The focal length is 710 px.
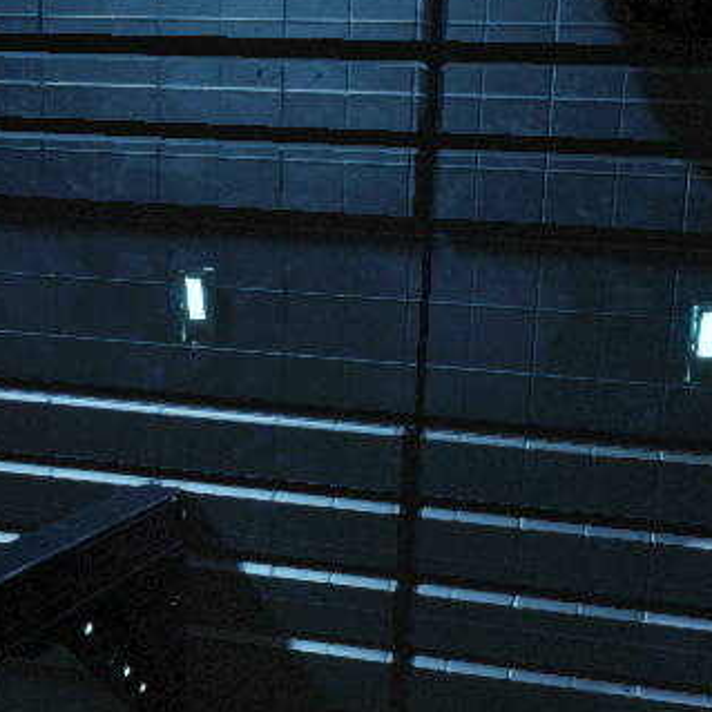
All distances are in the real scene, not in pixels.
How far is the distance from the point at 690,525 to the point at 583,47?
5313 mm

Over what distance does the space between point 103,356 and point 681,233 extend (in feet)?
23.4

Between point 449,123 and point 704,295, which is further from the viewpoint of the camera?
point 449,123

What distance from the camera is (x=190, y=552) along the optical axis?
9575mm

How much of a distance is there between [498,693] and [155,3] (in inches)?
352

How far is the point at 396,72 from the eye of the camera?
7964mm

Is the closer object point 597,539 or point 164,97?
point 597,539

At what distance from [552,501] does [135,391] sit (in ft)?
18.1

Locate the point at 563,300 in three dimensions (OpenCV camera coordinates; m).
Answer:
(2.37, -0.63, 7.79)

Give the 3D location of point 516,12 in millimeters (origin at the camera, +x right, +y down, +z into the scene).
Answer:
(1742, -3637, 7486)

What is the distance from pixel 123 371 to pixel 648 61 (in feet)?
23.7

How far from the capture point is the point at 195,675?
9.51 metres

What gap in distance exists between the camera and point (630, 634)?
767 cm

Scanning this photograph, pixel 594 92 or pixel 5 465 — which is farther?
pixel 5 465

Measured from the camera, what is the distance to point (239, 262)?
29.5 ft

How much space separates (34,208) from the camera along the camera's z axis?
9.81 m

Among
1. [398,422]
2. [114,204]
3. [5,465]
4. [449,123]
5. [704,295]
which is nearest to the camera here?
[704,295]

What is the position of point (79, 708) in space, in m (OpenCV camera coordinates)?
(-3.61, 4.79, 10.38)

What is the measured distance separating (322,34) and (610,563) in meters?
6.74

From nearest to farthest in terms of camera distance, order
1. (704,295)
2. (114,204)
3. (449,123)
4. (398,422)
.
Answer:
(704,295), (449,123), (398,422), (114,204)

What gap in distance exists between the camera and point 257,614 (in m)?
9.15

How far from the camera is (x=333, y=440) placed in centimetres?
861

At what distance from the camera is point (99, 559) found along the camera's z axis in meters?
7.84
